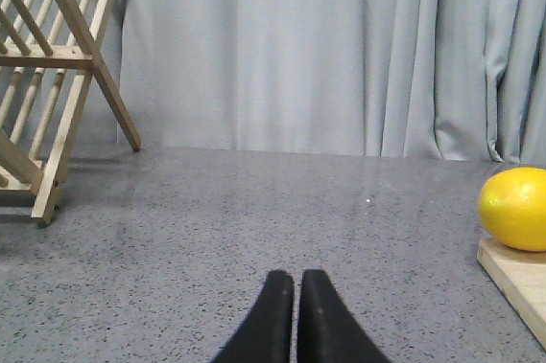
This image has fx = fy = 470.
[INFO] fingertip-to-lemon distance: 0.282 m
